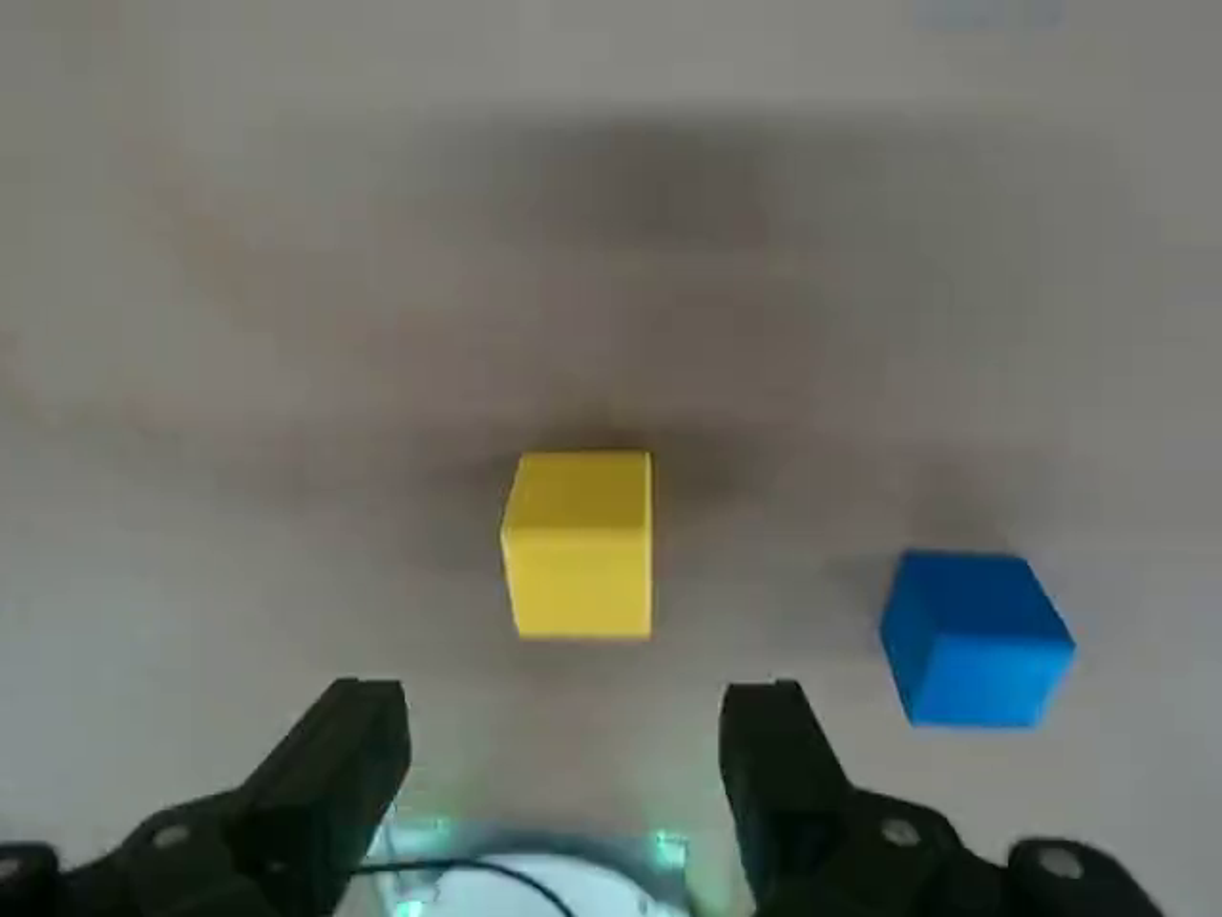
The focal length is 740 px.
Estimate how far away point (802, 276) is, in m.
0.242
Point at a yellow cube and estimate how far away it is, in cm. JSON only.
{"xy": [577, 545], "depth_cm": 24.2}
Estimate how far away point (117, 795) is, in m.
0.423
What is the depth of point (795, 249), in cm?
23.7
